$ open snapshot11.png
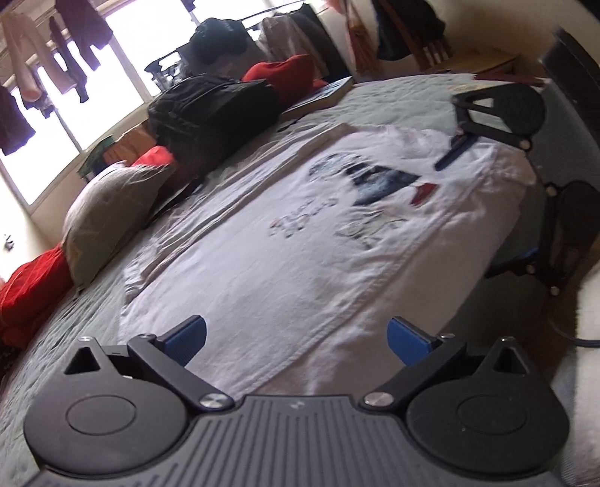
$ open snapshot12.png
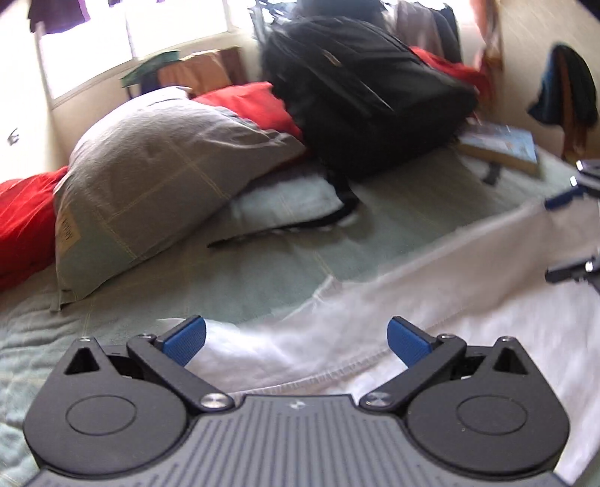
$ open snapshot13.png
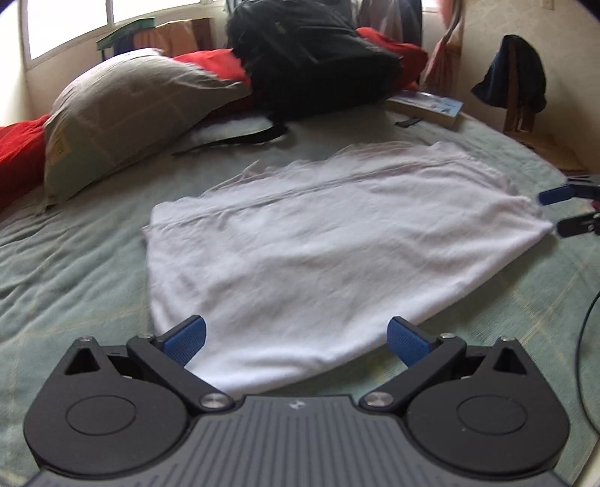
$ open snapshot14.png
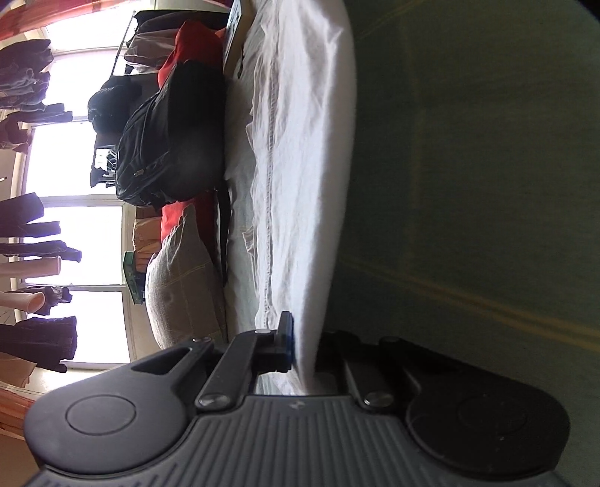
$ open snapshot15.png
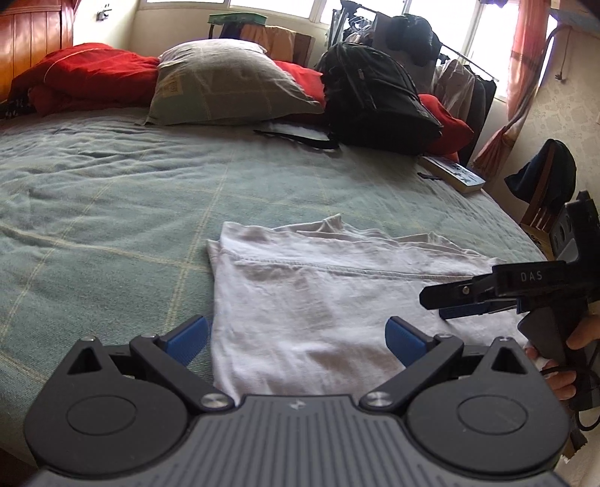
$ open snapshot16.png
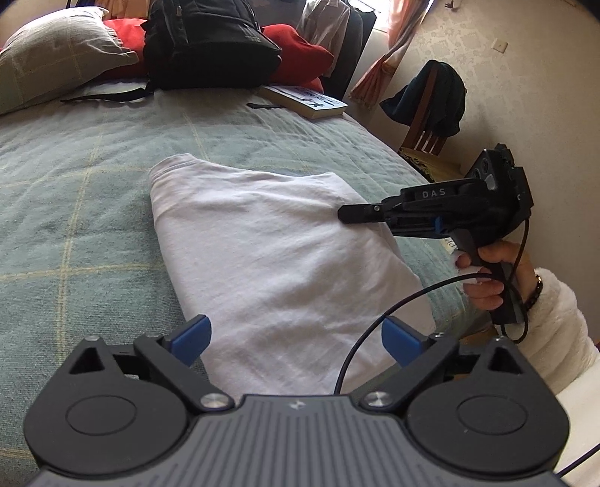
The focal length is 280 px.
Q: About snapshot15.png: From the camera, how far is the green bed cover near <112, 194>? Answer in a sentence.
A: It's about 30.5 centimetres away.
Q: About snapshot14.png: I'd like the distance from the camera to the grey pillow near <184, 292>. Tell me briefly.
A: 59.5 centimetres.
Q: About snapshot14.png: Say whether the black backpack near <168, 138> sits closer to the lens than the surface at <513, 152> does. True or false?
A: false
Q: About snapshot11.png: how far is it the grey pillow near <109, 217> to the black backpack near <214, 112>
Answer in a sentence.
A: I get 40.4 centimetres.
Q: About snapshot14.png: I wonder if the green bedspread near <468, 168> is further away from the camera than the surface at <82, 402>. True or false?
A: true
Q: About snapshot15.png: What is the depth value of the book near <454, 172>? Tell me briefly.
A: Looks like 76.8 centimetres.
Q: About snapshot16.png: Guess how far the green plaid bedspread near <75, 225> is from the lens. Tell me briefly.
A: Somewhere near 20.2 centimetres.
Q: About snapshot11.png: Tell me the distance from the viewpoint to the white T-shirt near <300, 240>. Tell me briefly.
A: Somewhere near 25.6 centimetres.
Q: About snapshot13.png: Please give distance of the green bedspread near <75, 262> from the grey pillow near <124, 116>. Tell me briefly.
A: About 30.4 centimetres, straight-line.
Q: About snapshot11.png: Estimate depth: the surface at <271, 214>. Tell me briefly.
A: Around 32.5 centimetres.
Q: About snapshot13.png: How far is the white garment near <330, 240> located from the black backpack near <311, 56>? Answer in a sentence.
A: It's about 37.8 centimetres.
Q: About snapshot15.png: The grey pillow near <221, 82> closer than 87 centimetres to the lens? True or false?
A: true
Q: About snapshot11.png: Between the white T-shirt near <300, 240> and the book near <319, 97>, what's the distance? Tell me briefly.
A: Close to 66.9 centimetres.
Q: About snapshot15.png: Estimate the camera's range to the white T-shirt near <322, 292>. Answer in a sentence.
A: I'd estimate 25.4 centimetres.
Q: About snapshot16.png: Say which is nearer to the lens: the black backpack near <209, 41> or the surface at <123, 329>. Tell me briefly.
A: Looks like the surface at <123, 329>.
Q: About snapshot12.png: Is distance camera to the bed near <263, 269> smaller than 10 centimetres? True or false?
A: false
